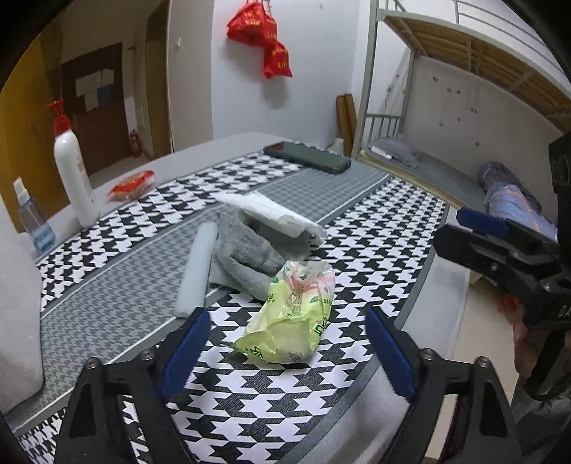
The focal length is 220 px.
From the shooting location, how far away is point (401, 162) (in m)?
1.245

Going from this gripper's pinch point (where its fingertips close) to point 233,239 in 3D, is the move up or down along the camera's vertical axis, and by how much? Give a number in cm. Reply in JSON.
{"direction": "up", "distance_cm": 4.1}

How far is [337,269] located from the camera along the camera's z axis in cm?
19.7

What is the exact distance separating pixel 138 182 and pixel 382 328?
360 mm

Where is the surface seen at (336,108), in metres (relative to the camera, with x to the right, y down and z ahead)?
(0.495, -1.407, 1.852)

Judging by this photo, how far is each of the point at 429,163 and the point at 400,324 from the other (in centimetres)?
178.5

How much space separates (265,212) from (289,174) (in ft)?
0.638

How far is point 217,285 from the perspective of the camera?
0.177m

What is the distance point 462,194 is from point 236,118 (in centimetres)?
153.8

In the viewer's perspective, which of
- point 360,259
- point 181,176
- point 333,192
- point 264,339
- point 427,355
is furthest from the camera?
point 181,176

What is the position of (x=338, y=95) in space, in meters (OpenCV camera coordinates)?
(0.514, -1.527, 1.757)

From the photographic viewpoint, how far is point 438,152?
156.5 cm

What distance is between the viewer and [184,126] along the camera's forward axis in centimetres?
139.6

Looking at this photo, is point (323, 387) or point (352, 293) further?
point (352, 293)

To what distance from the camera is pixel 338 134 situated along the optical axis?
6.881ft

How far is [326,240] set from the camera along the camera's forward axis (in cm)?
22.7

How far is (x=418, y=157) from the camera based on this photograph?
139.9cm

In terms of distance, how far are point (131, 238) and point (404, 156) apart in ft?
5.169

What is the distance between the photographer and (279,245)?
0.186 m

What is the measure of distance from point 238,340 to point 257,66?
5.143 feet

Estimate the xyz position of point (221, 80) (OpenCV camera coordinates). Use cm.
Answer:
(-38.9, -99.5, 97.8)

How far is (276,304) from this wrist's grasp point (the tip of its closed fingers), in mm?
7

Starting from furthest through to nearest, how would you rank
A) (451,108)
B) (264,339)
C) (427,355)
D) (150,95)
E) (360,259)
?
1. (150,95)
2. (451,108)
3. (360,259)
4. (264,339)
5. (427,355)

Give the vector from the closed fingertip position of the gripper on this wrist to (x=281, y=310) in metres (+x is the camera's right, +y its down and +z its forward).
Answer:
(-0.003, 0.002, -0.002)

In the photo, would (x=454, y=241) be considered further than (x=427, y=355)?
Yes

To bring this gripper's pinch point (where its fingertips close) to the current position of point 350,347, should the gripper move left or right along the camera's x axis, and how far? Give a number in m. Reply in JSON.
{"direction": "right", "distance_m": 0.046}

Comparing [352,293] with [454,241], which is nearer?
[454,241]
